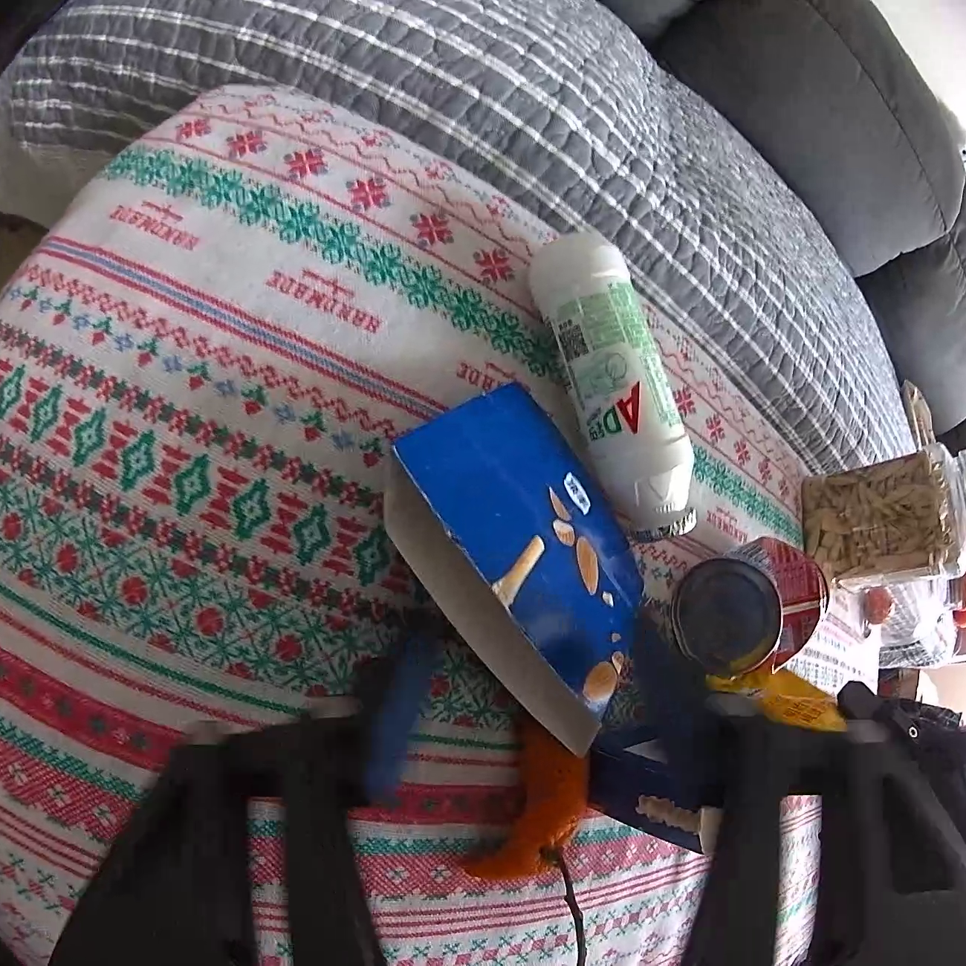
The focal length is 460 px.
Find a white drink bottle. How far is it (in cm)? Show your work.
Pixel: (614, 380)
Edge pixels: (573, 402), (664, 370)
Size in the image = sqrt((664 - 573)^2 + (402 - 370)^2) = 96 px
Real size: about 3.5 cm
Distance from the camera = focal length * real size / size in the image = 460 * 3.5 / 96 = 16.8 cm
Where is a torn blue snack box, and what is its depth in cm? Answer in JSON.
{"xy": [521, 550], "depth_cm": 12.1}
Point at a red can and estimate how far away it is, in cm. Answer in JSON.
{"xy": [751, 606], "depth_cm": 17.2}
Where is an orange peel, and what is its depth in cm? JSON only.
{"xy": [543, 811], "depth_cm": 12.1}
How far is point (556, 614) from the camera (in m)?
0.122
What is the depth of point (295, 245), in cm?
11.9
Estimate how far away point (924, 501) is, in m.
0.234
